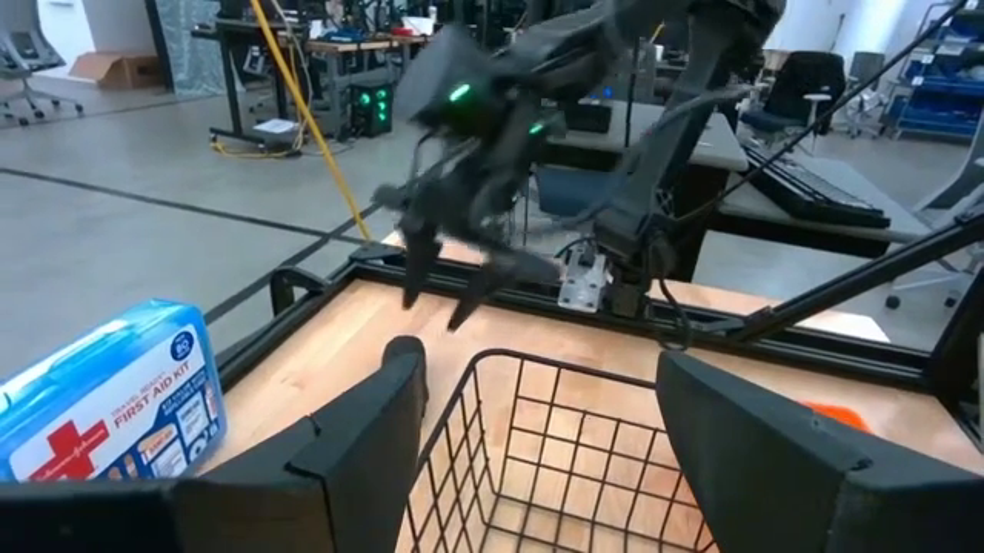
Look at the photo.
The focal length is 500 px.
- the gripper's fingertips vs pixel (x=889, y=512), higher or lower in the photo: higher
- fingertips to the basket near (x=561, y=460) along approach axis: 0.260 metres
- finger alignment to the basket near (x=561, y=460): 0.046 metres right; 0.241 metres down
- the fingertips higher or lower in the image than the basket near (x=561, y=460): higher
